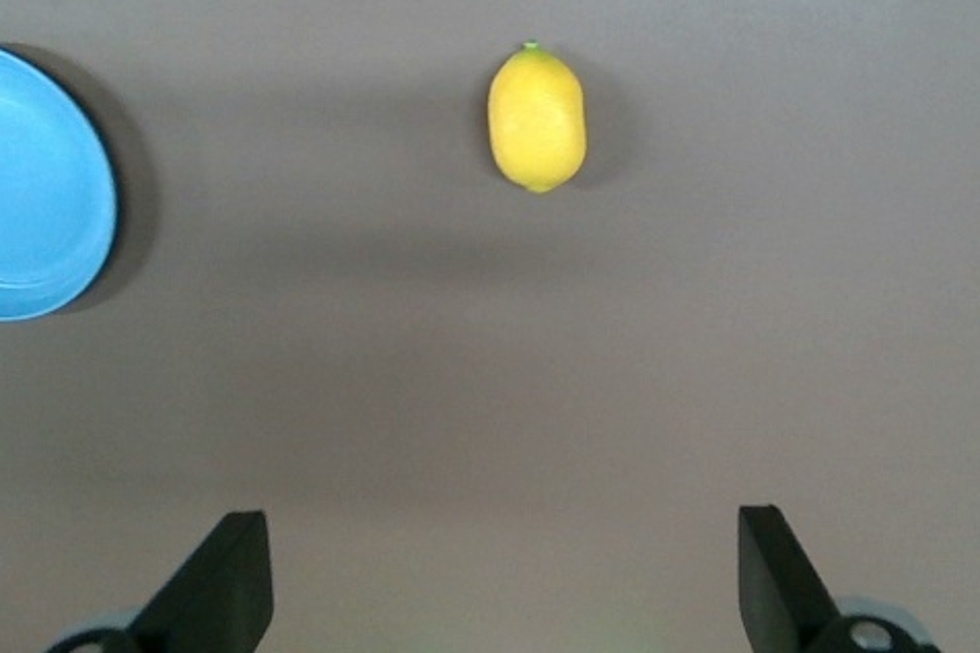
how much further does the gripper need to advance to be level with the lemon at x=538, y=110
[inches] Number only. 12.5
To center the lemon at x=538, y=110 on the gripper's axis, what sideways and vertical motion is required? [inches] right: 0.1, up: 3.6
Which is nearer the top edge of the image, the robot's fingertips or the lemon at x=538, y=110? the lemon at x=538, y=110
